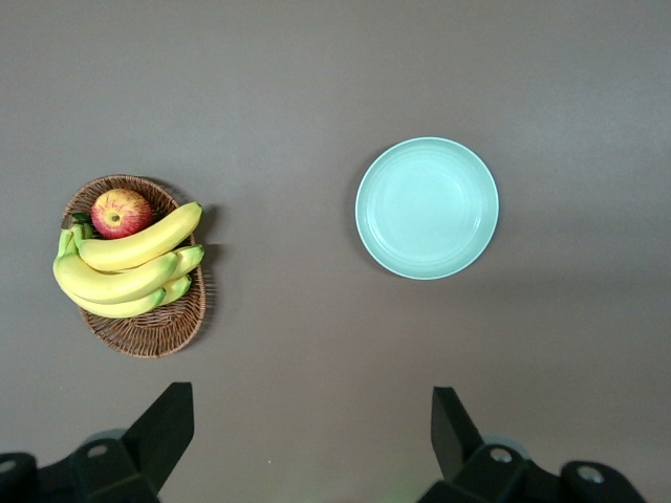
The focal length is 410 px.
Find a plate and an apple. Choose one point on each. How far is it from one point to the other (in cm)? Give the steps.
Plate: pixel (427, 196), depth ≈ 58.4 cm
Apple: pixel (120, 212), depth ≈ 54.4 cm
Gap across the image ≈ 42.3 cm
Depth gap = 58.4 - 54.4 = 4.0 cm
Straight-line distance = sqrt(gap across the image^2 + depth gap^2) = sqrt(42.3^2 + 4.0^2) = 42.5 cm
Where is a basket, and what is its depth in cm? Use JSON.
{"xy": [159, 332], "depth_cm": 63.8}
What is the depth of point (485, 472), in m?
0.098
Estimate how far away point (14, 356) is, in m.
0.676
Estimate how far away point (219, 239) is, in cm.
61.8
